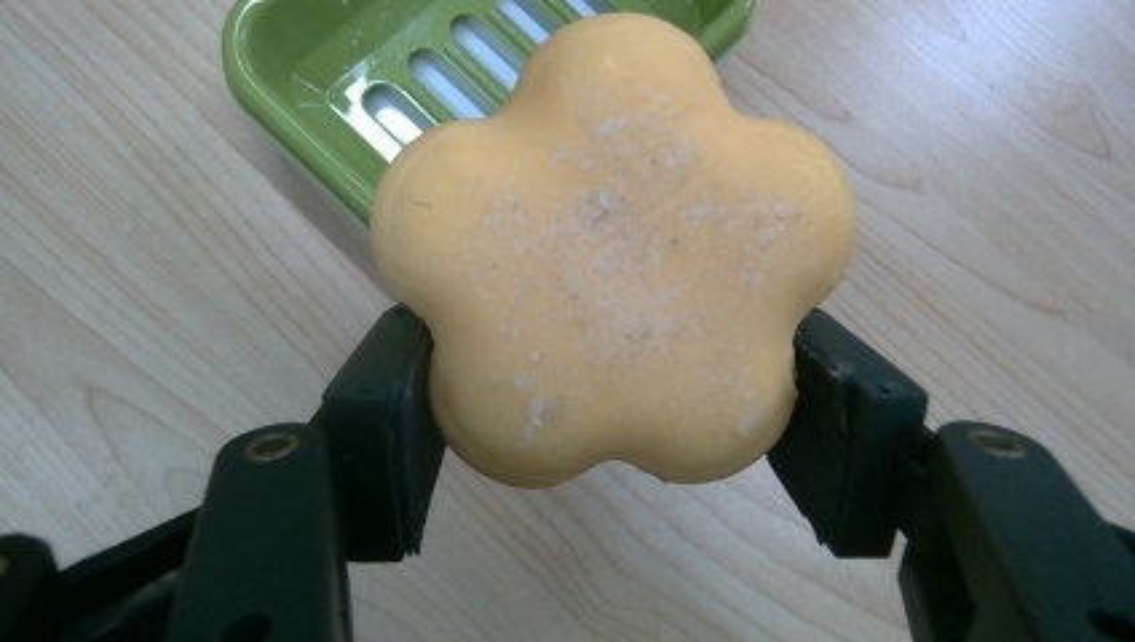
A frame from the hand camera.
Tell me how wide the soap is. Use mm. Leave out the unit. 59
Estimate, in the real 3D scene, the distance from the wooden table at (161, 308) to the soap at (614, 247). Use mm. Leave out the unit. 151
